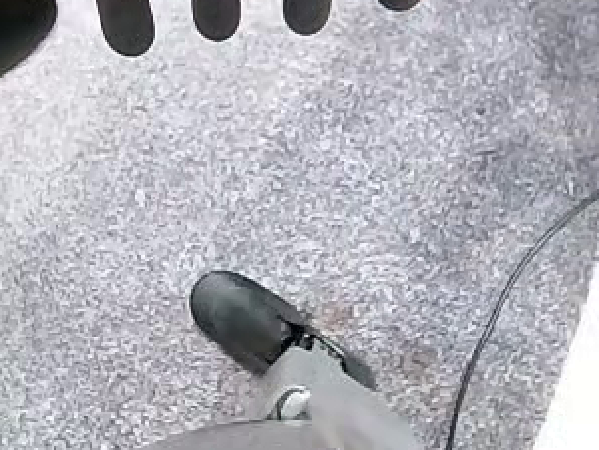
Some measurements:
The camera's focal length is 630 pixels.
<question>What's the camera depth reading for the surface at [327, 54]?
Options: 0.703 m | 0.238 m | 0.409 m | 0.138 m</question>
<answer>0.703 m</answer>
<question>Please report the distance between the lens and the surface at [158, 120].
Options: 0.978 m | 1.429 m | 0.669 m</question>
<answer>0.669 m</answer>
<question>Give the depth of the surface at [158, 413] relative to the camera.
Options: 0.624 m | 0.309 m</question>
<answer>0.624 m</answer>
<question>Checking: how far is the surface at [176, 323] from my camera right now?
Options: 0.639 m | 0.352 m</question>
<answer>0.639 m</answer>
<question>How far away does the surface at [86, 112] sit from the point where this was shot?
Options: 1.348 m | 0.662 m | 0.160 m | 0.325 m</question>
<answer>0.662 m</answer>
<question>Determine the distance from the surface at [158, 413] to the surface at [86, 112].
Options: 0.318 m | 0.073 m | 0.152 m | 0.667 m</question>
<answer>0.318 m</answer>
